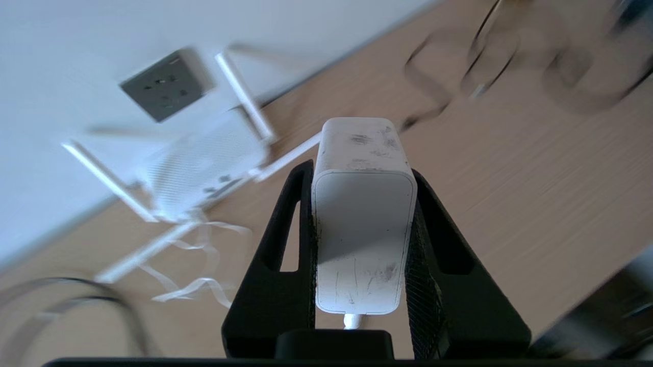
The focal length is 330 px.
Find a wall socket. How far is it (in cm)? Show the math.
Pixel: (164, 88)
Edges: (138, 104), (191, 72)
Size in pixels = sqrt((191 - 138)^2 + (104 - 72)^2) = 62 px
Actual size: about 8.5 cm
Depth = focal length * actual size / size in pixels = 330 * 8.5 / 62 = 45.2 cm
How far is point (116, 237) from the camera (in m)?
0.532
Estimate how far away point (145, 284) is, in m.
0.500
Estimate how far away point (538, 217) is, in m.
0.500
